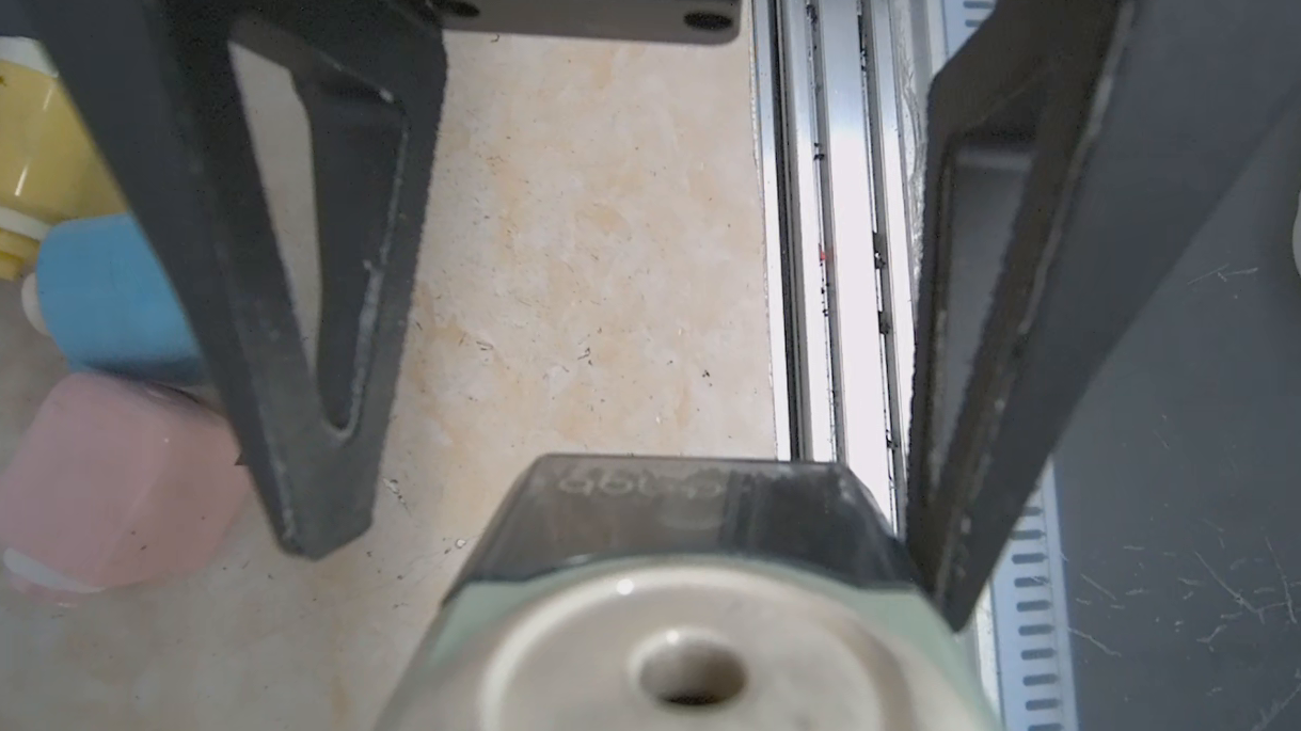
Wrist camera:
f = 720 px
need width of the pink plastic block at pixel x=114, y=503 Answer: 8.4 cm
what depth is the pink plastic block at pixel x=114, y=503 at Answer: 26.0 cm
